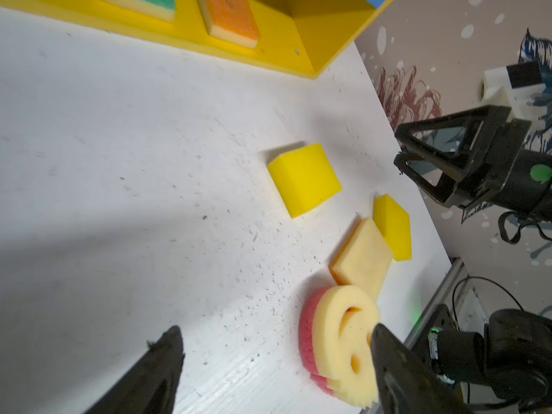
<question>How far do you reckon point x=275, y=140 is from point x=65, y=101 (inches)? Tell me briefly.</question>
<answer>In the real scene, point x=275, y=140 and point x=65, y=101 are separated by 8.3 in, point to point.</answer>
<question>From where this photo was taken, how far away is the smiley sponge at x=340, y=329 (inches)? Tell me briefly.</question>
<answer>The distance from the camera to the smiley sponge at x=340, y=329 is 9.2 in.</answer>
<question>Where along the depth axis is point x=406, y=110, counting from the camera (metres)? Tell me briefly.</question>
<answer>Looking through the camera, point x=406, y=110 is about 0.624 m away.</answer>
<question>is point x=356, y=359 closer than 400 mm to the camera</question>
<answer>yes</answer>
